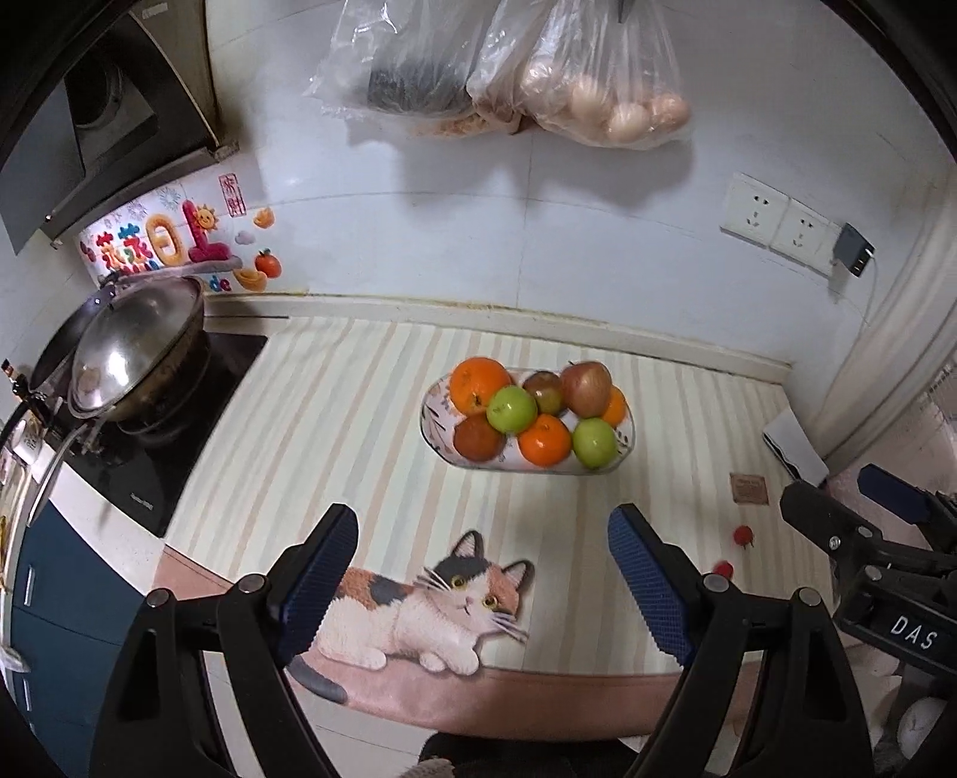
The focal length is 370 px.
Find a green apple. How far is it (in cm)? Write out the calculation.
Location: (513, 409)
Edges: (494, 428), (529, 393)
Size in pixels = sqrt((529 - 494)^2 + (428 - 393)^2) = 49 px
Real size: about 5.3 cm
Depth = focal length * real size / size in pixels = 370 * 5.3 / 49 = 40.0 cm
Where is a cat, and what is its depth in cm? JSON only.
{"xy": [460, 601], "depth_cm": 34.7}
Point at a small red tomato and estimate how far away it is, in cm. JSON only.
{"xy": [742, 536], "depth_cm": 36.6}
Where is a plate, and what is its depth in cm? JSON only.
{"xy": [440, 417], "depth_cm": 47.1}
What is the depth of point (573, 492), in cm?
42.5
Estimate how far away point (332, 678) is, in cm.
28.3
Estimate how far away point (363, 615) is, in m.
0.331
